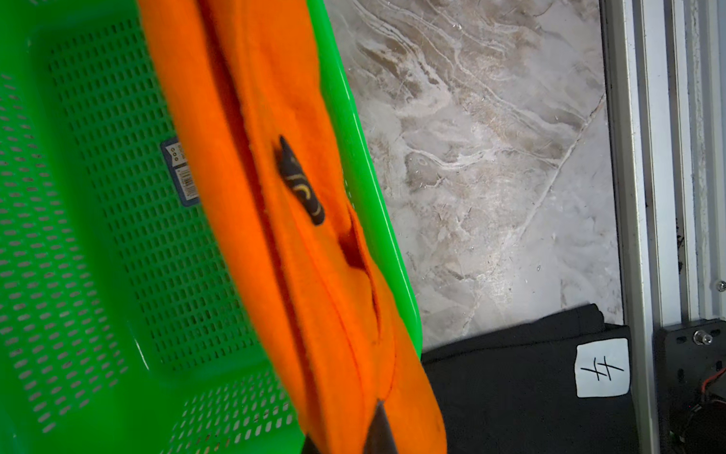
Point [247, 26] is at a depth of 6.7 centimeters.
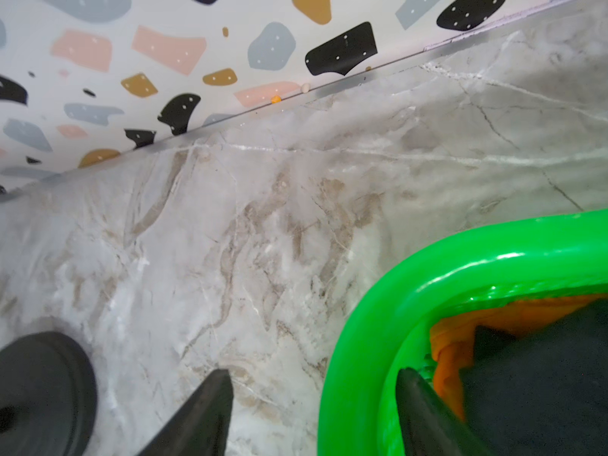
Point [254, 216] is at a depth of 20.7 centimeters.
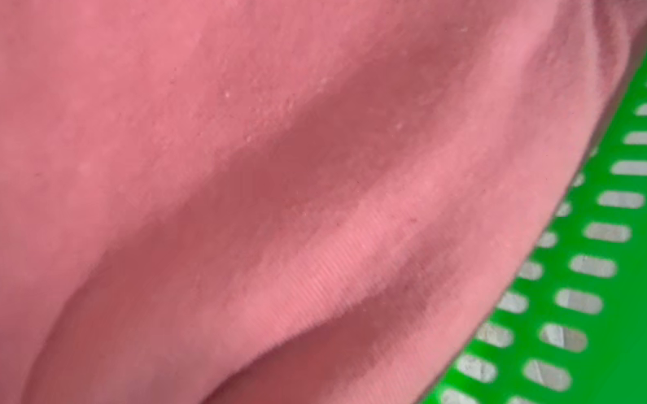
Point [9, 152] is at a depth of 7.9 centimeters.
